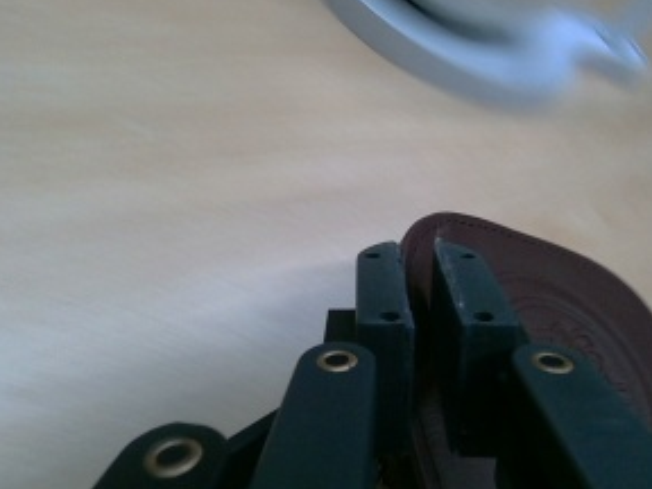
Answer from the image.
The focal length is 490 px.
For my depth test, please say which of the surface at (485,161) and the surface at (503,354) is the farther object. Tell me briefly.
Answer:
The surface at (485,161) is further away.
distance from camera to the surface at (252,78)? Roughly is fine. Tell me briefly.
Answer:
Close to 198 millimetres.
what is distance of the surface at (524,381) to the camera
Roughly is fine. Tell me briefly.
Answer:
I'd say 65 millimetres.
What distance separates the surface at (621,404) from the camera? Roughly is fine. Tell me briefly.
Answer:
58 millimetres, roughly.
